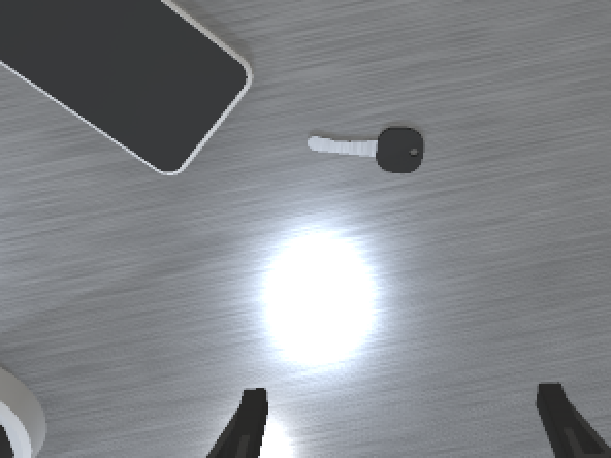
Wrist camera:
Straight-line distance, the phone at x=62, y=9 to the key at x=380, y=147: 147mm.
In this image, the depth of the phone at x=62, y=9 is roughly 252mm.
The depth of the key at x=380, y=147 is 275mm.
The surface at x=403, y=25 is at a depth of 251mm.
Between the surface at x=523, y=126 and the surface at x=279, y=271, the greater distance from the camera belongs to the surface at x=279, y=271.
The camera is separated from the surface at x=1, y=126 by 287mm.
The estimated distance from the surface at x=541, y=430 to the surface at x=581, y=184 is 161mm.
Between the surface at x=541, y=430 and the surface at x=581, y=184, the one lying at greater depth is the surface at x=541, y=430.
